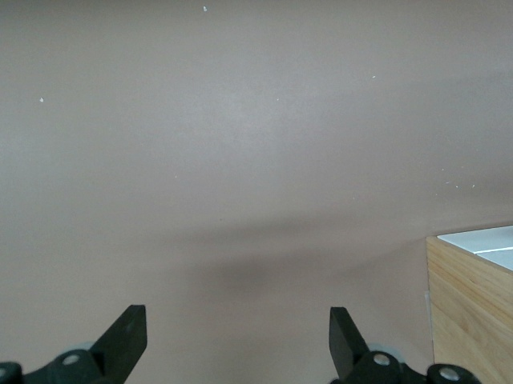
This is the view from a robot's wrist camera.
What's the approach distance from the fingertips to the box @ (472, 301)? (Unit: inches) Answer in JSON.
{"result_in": 11.1}
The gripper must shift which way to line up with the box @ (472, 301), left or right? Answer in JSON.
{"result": "right"}
